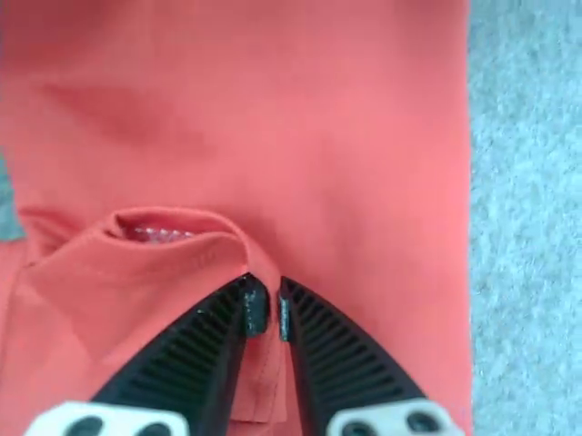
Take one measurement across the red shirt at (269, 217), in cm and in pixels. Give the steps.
Actual size ~ 15.9 cm
Edge pixels: (20, 217), (466, 217)
Size in pixels = 466 - 20 = 446 px
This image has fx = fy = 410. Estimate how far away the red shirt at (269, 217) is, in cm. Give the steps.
Depth = focal length * actual size / size in pixels = 410 * 15.9 / 446 = 14.6 cm
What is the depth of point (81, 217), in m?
0.125
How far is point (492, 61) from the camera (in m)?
0.175
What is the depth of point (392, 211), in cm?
16.0
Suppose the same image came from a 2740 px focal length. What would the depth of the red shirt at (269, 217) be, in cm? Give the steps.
Depth = focal length * actual size / size in pixels = 2740 * 15.9 / 446 = 97.7 cm
